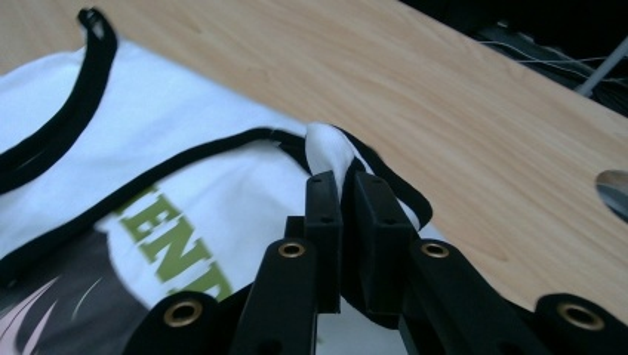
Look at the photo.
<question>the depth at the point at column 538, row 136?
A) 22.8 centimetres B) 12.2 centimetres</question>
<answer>A</answer>
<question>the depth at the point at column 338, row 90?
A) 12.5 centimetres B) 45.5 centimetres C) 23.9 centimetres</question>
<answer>C</answer>
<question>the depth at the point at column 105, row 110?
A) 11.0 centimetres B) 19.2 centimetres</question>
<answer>B</answer>
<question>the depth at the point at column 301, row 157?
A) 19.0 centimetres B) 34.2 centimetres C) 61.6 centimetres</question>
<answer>A</answer>
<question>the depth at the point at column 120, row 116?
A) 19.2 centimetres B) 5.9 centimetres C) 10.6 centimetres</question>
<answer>A</answer>
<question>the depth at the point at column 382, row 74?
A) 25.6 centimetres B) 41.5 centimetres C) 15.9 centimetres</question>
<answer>A</answer>
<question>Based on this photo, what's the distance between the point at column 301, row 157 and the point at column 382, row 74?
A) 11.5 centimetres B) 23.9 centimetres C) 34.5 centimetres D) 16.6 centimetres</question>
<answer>A</answer>
